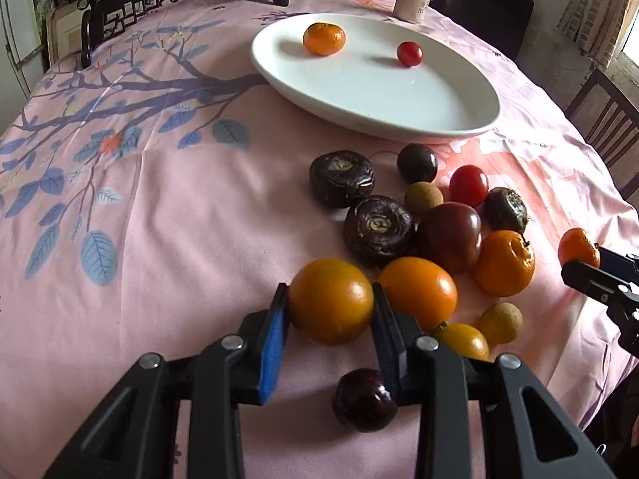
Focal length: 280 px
> Is the width of the yellow-orange tomato at 330,301 larger than 0.73 in? Reply YES or NO.
YES.
> Looking at the tangerine, would the yellow-orange tomato at 330,301 have to come closer to the camera or go farther from it to end up there?
Farther.
> which way does the yellow-orange tomato at 330,301 need to move to get to the white oval plate at 443,111? left or right?
Right.
> Which way, left or right, should the white oval plate at 443,111 be dragged across the image to reach the tangerine?
Left.
> To land on the white oval plate at 443,111, should the tangerine move up or down on screen?
Down.
> The yellow-orange tomato at 330,301 won't move. To reach it, does the small red tomato at 409,54 go up or down in the image?
Down.
> depth check: moving the yellow-orange tomato at 330,301 to the small red tomato at 409,54, does it go closer to the camera or farther from it?
Farther.
> With respect to the white oval plate at 443,111, where is the yellow-orange tomato at 330,301 in depth from the camera: farther or closer?
Closer.
